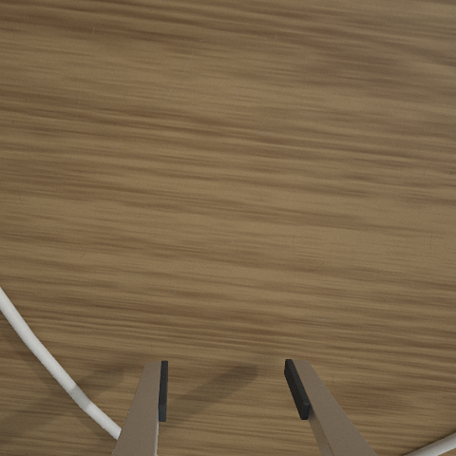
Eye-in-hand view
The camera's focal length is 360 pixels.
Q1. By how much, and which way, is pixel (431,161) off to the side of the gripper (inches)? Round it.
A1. Right: 3 inches

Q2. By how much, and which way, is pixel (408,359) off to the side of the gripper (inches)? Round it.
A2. Right: 3 inches

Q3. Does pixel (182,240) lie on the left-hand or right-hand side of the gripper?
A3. Left

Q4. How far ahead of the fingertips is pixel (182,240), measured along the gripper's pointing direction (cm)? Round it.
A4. 1 centimetre

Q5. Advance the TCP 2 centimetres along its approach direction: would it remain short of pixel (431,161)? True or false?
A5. False

